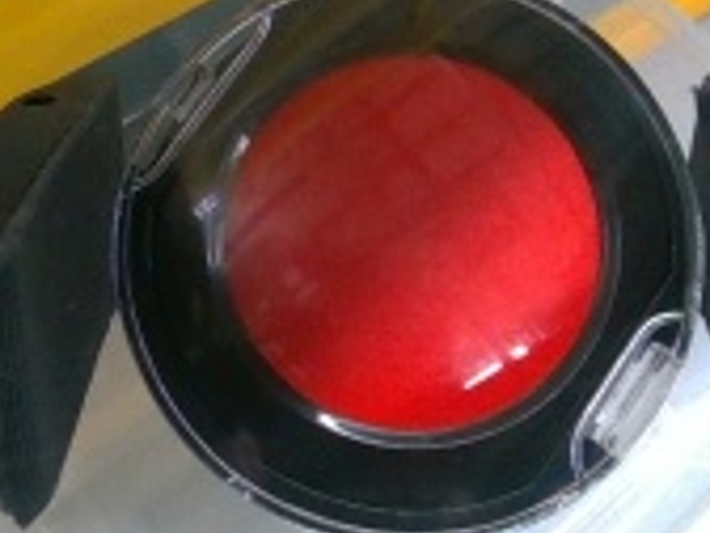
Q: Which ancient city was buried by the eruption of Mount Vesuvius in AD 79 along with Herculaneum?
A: Pompeii was buried by that eruption.
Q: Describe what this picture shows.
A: It is a close-up of a round black item with a glossy red circle in the middle and clear tabs on its rim, with dark gripper parts at the sides.
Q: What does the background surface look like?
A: It is a pale grayish, blurry surface, with a yellow area in the top left corner.
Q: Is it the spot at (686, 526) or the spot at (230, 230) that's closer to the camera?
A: the spot at (230, 230)
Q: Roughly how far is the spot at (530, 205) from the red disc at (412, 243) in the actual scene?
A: 0.012 metres
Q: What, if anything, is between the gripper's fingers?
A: A round black item with a red center is between the dark fingers, though it isn't clear how firmly it is held.
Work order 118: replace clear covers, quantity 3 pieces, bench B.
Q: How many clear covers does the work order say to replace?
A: 3 pieces
